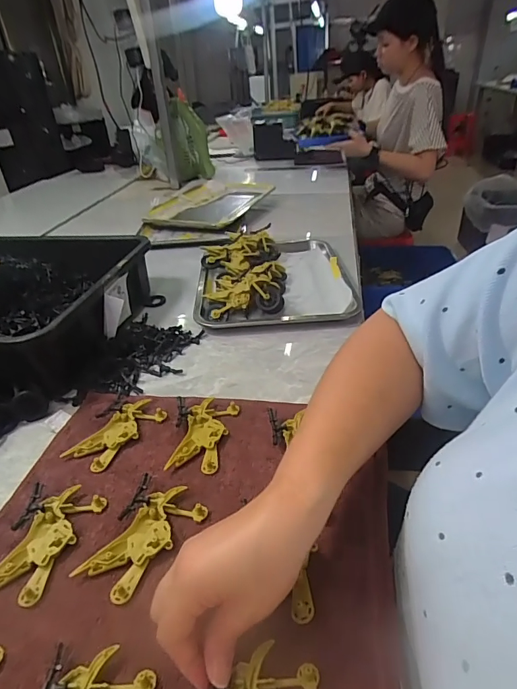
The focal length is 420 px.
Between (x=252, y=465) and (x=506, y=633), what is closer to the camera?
(x=506, y=633)

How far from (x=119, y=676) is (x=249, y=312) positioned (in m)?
0.49

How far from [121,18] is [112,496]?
162.4cm

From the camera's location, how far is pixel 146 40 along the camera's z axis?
1.46 metres

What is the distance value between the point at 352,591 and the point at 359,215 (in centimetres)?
165.2

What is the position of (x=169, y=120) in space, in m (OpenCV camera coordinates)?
(-0.324, -0.810, 1.567)

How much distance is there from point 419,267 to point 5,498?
5.840ft

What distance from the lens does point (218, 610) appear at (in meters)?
0.25

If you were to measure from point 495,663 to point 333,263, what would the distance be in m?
0.70

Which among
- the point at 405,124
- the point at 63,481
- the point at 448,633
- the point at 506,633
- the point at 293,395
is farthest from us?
the point at 405,124

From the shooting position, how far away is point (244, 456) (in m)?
0.42

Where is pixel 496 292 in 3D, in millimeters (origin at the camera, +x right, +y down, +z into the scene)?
(153, -33, 273)

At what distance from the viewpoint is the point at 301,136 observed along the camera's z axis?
65.67 inches

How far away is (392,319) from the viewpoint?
368mm

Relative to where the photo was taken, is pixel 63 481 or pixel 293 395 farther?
pixel 293 395

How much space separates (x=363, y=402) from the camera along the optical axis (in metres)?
0.32

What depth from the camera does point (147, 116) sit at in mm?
1749

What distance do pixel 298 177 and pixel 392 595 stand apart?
1.75m

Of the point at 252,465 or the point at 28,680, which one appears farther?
the point at 252,465

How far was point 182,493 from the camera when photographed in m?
0.38

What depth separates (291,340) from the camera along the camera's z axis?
24.80 inches

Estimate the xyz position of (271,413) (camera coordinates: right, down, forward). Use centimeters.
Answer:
(1.4, 7.5, 45.4)

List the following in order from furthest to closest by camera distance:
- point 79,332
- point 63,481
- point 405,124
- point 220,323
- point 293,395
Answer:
point 405,124 > point 220,323 > point 79,332 > point 293,395 > point 63,481
